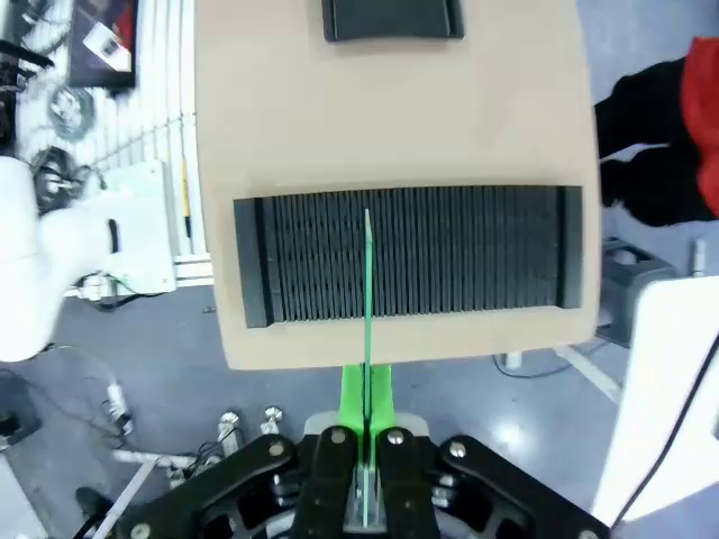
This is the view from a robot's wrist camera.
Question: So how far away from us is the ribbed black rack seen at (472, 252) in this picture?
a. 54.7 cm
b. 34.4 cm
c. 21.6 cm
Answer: a

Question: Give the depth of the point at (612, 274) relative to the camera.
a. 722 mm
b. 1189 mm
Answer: b

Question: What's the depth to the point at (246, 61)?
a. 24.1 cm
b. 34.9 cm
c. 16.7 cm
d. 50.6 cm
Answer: d

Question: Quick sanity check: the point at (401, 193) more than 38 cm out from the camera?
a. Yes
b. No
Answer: a

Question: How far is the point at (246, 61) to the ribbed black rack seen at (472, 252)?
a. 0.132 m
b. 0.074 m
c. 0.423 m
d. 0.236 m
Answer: c

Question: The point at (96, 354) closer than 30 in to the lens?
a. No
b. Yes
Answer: a

